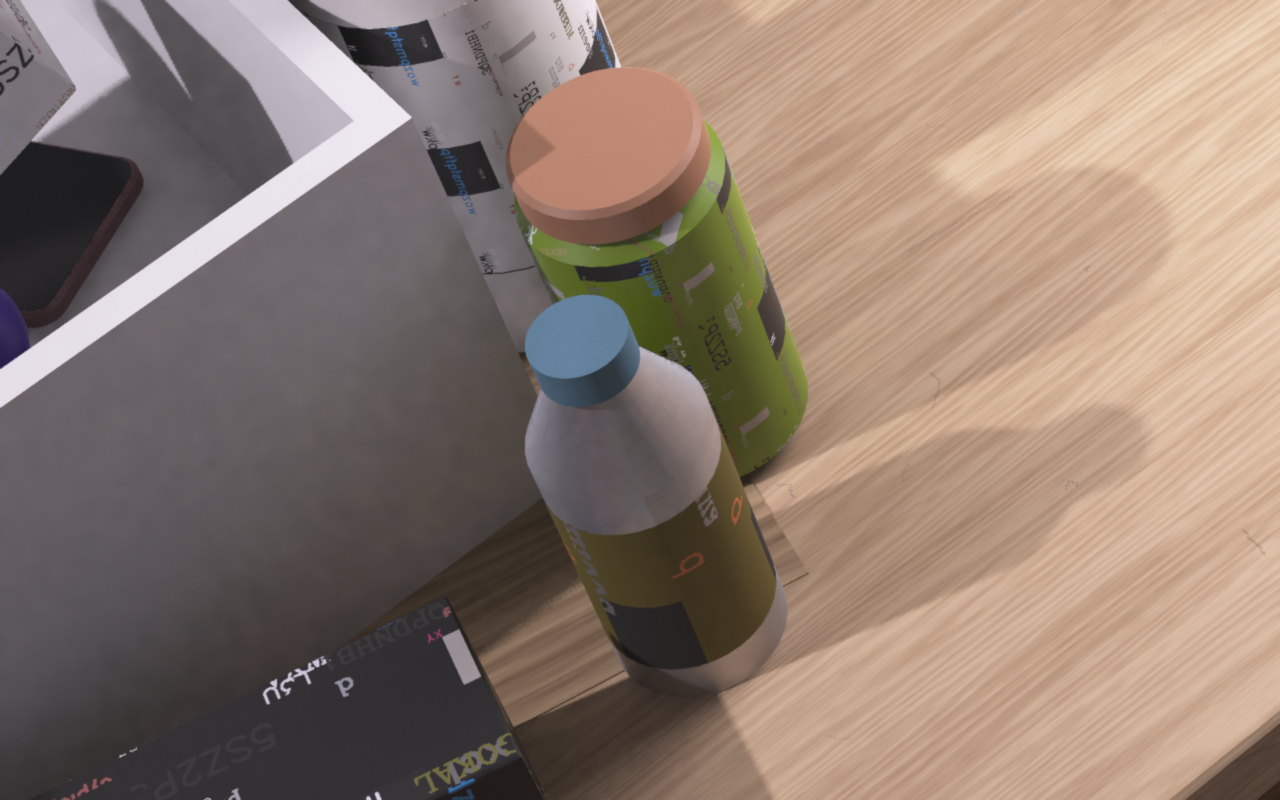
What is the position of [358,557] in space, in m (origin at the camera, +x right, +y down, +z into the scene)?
(-0.087, 0.049, 1.215)

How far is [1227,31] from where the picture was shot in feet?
4.26

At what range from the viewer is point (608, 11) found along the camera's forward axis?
1381 millimetres

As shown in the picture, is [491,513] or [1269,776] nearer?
[1269,776]

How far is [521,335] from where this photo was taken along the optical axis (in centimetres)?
128.3

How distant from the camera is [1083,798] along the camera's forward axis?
1126 millimetres

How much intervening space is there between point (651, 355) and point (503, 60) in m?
0.12

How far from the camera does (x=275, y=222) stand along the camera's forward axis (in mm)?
1117

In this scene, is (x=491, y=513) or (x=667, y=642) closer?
(x=667, y=642)

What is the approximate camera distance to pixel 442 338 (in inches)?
46.55

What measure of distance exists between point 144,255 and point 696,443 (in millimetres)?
314

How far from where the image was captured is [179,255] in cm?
111.5

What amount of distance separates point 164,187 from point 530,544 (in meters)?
0.23

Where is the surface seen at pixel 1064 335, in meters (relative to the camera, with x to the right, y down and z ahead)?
(0.133, -0.020, 1.235)

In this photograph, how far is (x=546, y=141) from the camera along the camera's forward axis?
115.7cm

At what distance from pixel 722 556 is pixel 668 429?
0.176ft

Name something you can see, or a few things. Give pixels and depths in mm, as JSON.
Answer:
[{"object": "jar", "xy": [659, 243], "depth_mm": 1145}]

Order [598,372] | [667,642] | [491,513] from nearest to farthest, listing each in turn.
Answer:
[598,372]
[667,642]
[491,513]
